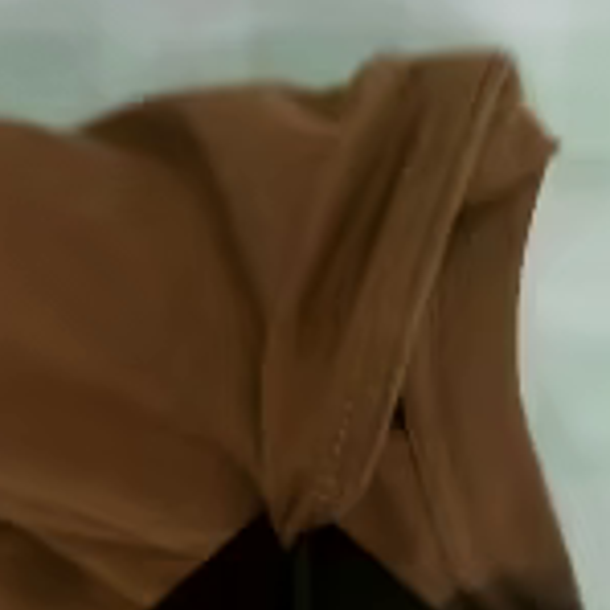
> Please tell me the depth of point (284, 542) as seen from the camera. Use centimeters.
Point (284, 542) sits about 17.6 cm away.
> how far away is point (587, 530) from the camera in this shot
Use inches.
10.4 in from the camera.
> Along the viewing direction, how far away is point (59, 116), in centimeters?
About 26.6 cm.
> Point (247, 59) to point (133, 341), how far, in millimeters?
Roughly 84 mm in a straight line.
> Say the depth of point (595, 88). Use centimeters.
It's about 24.5 cm away.
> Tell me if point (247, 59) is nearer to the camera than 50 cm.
Yes.
